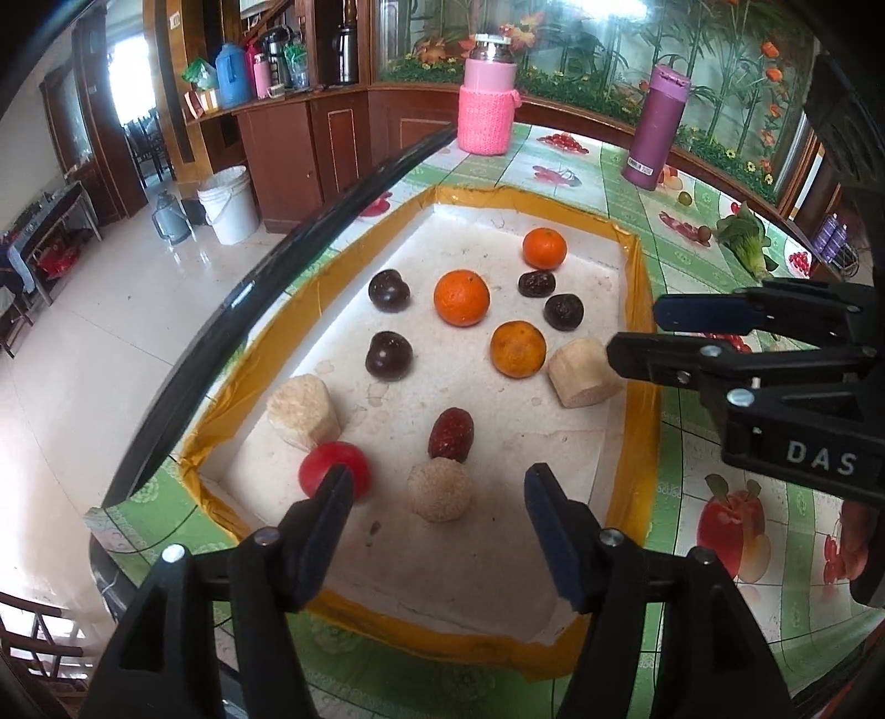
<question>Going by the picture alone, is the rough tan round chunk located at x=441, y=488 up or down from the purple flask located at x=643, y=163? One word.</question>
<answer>down</answer>
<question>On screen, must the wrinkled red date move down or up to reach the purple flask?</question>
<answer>up</answer>
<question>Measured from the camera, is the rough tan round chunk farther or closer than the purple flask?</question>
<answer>closer</answer>
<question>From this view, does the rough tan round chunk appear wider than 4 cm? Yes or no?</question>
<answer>no</answer>
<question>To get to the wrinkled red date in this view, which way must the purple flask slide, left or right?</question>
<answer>left</answer>
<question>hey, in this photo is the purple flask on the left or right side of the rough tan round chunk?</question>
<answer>right</answer>
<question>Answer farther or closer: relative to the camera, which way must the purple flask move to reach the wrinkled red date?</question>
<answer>closer</answer>
